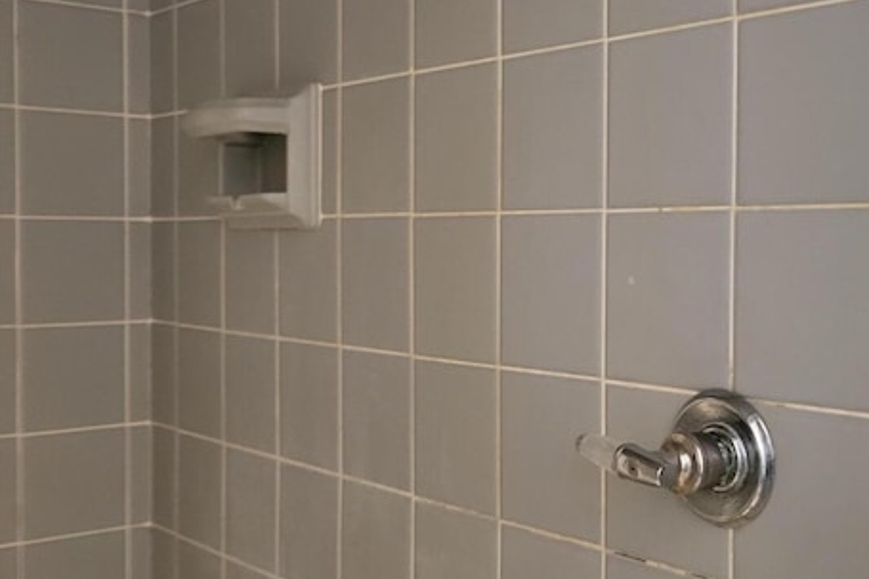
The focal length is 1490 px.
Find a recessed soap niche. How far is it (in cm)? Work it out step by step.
Pixel: (264, 157)
Edges: (241, 98), (293, 226)
Size in the image = √((293 - 241)² + (226 - 98)²) = 138 px
Real size ≈ 10.7 cm
Depth = focal length × real size / size in the image = 1490 × 10.7 / 138 = 115.5 cm
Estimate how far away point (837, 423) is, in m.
0.791
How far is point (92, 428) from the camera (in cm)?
134.2
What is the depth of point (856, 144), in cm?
78.1
